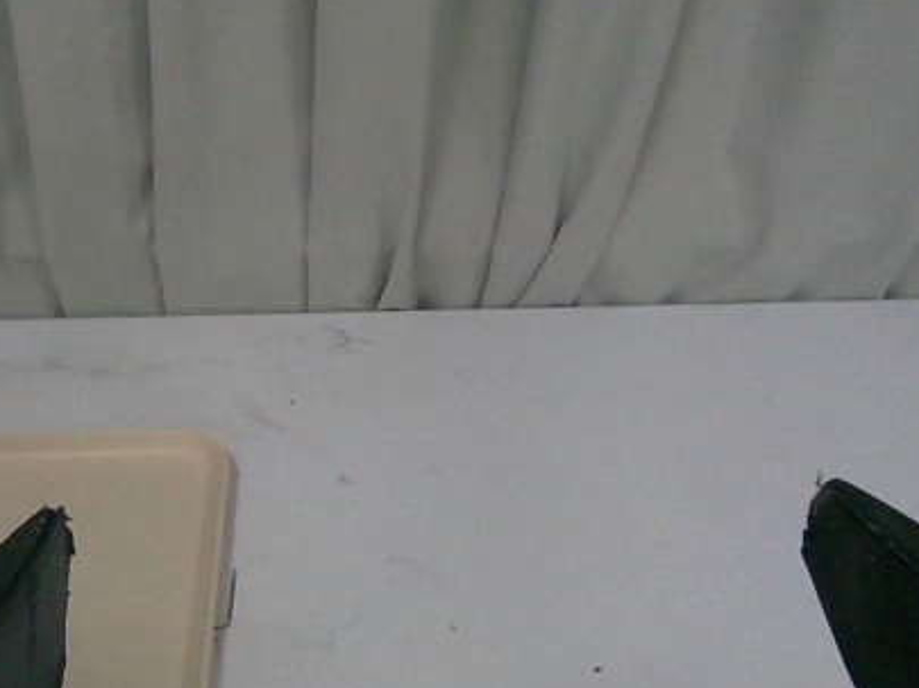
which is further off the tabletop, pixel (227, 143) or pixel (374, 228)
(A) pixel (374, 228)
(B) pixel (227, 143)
(B) pixel (227, 143)
